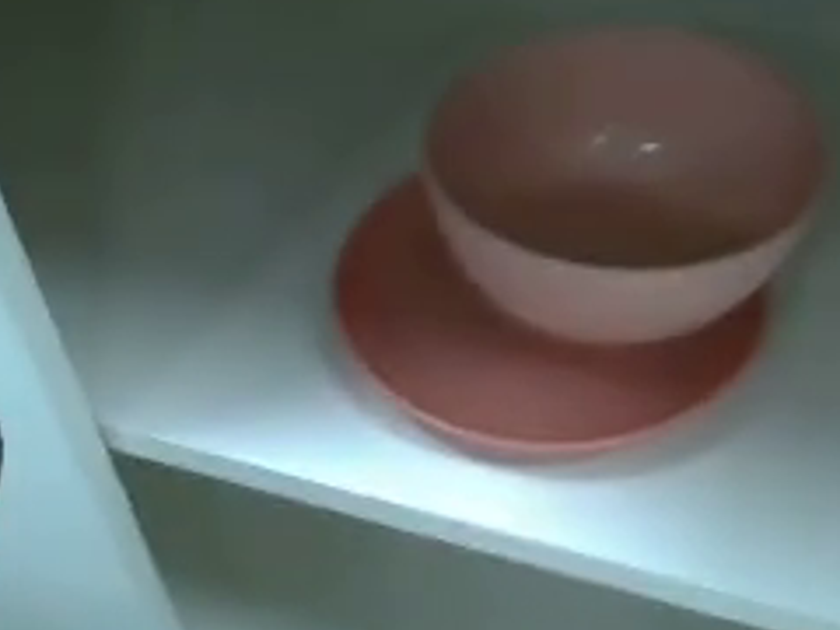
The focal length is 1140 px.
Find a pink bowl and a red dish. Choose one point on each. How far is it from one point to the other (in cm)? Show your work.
Pink bowl: pixel (628, 152), depth ≈ 43.8 cm
Red dish: pixel (519, 393), depth ≈ 40.0 cm
Difference in the image plane ≈ 10.8 cm
Depth difference = 43.8 − 40.0 = 3.8 cm
Total distance = √(difference in the image plane² + depth difference²) = √(10.8² + 3.8²) = 11.4 cm
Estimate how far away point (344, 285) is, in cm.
43.4
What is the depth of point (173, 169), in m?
0.499
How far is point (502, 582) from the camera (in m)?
0.674
